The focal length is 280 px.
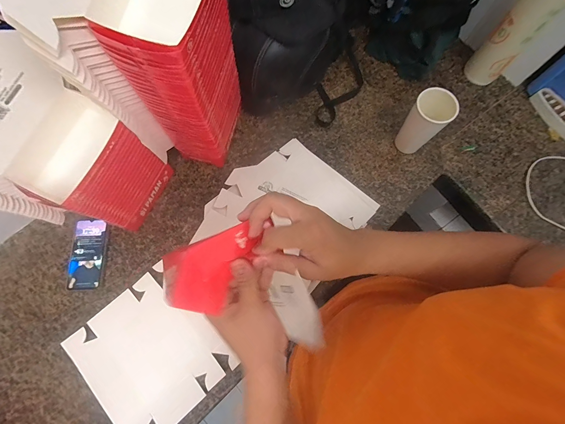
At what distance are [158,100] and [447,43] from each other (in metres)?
0.798

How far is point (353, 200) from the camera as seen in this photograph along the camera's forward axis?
0.700 m

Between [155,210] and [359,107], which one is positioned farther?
[359,107]

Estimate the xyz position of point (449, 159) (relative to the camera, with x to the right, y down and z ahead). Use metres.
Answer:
(0.434, -0.136, 0.738)

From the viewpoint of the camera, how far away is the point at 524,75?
0.755m

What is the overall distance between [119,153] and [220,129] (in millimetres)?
207

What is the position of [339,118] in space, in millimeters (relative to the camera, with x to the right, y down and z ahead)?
(156, -253, 770)

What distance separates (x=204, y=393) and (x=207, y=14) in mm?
680

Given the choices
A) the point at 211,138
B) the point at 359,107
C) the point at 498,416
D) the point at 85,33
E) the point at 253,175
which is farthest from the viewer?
the point at 359,107

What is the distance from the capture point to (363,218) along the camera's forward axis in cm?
68.7

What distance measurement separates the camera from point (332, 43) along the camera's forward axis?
71.4 centimetres

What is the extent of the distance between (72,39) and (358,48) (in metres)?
0.701

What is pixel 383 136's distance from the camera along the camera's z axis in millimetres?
755

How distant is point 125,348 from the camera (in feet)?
2.002

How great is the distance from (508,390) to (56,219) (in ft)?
2.468

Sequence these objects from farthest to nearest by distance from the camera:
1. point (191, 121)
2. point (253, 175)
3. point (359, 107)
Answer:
point (359, 107)
point (253, 175)
point (191, 121)

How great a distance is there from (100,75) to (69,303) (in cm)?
51.0

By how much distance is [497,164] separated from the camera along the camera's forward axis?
73.4 centimetres

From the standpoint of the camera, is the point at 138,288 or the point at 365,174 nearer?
the point at 138,288

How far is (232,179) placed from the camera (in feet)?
2.271

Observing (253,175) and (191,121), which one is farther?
(253,175)

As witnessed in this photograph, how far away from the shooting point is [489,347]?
8.69 inches

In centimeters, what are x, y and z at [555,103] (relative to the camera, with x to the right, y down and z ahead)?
(71.1, -28.3, 74.0)
